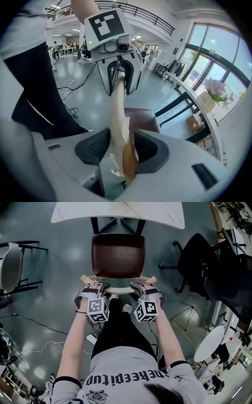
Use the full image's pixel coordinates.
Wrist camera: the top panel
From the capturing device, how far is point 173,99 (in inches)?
72.98

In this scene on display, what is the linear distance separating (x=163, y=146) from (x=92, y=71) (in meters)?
2.17

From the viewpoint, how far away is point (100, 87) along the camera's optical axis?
4.075ft

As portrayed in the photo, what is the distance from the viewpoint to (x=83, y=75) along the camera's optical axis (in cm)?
141.4

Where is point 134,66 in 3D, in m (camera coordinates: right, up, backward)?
(0.027, 0.085, -0.134)

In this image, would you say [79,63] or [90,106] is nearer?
[90,106]

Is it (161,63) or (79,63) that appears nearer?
(79,63)

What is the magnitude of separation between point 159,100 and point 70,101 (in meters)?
2.06

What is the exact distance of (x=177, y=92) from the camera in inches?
107.37

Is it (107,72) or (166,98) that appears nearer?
(107,72)

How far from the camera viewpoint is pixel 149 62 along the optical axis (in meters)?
3.92

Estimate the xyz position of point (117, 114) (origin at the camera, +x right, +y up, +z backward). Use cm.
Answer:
(-0.9, -2.4, -9.4)

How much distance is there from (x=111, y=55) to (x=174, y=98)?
280.7 cm

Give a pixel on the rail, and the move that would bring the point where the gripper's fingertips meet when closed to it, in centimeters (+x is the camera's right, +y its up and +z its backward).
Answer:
[117, 111], offset (-0.3, 3.5, 1.0)

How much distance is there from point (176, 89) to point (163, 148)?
4205 mm

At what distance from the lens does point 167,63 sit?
9.735ft

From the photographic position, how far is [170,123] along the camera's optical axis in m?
1.05

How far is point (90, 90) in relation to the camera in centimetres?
110.3
